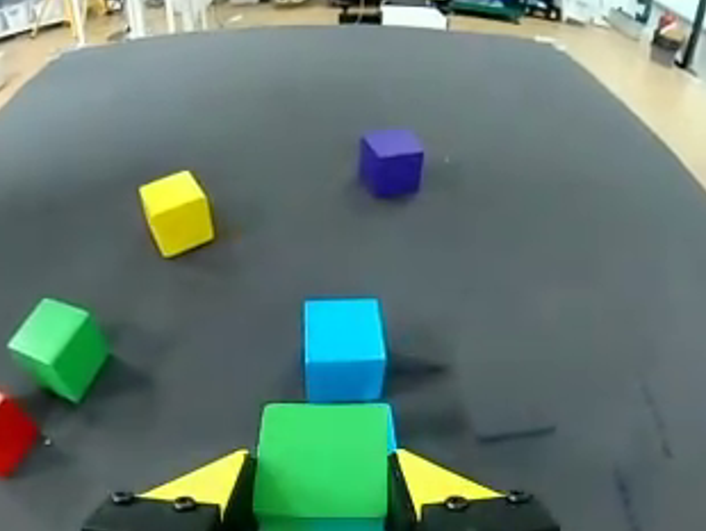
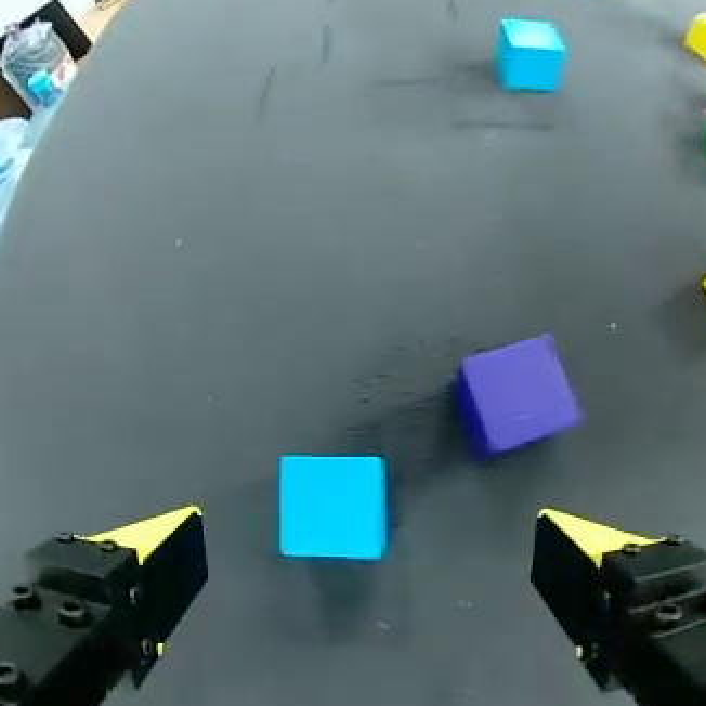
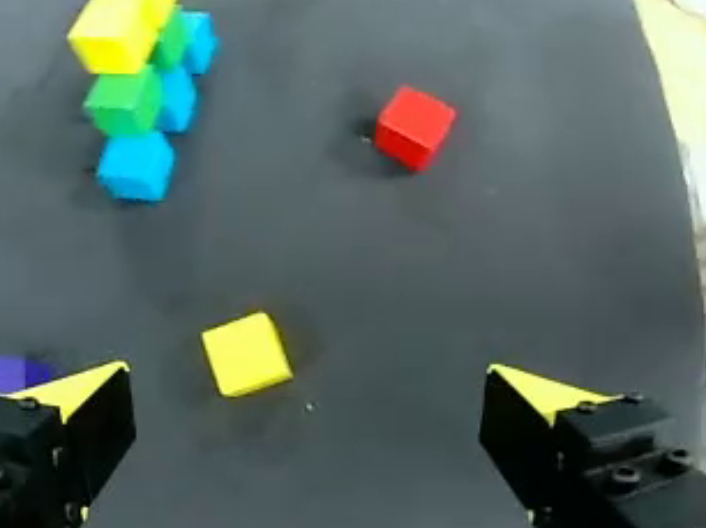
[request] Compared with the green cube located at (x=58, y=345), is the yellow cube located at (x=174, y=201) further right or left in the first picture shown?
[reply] Right.
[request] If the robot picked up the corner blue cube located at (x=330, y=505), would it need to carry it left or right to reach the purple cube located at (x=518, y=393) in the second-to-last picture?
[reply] Right.
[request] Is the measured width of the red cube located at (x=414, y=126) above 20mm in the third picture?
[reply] Yes.
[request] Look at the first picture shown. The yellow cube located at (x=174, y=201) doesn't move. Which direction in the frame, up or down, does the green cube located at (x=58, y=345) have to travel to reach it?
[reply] Up.
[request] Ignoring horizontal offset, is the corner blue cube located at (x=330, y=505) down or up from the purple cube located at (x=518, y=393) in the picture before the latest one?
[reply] Down.
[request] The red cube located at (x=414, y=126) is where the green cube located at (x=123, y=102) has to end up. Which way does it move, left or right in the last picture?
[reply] Right.
